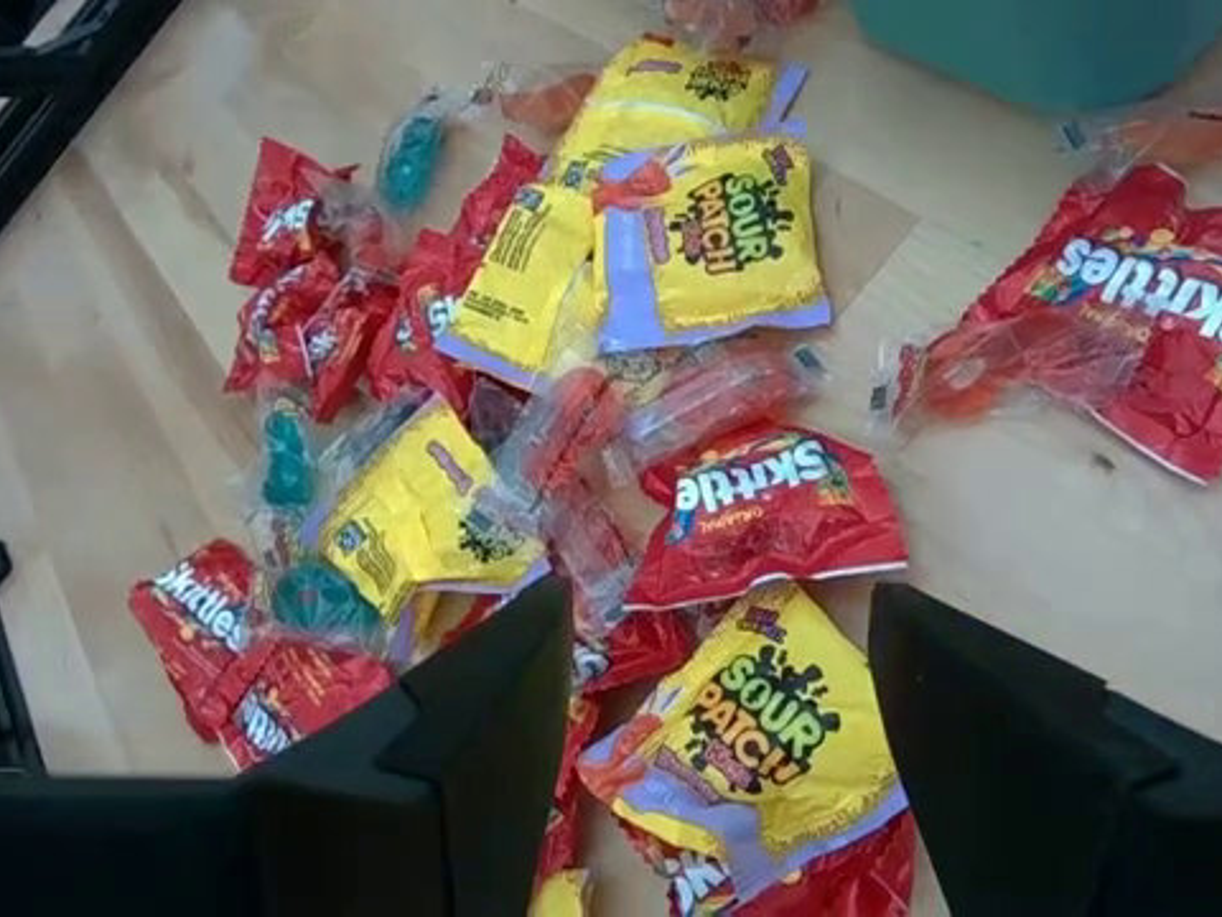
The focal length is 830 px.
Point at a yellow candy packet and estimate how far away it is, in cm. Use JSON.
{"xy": [742, 767], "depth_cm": 21.2}
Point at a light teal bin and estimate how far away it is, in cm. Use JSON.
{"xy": [1065, 54], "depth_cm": 23.5}
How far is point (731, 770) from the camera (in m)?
0.213
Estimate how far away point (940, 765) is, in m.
0.085
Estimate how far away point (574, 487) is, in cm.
27.4
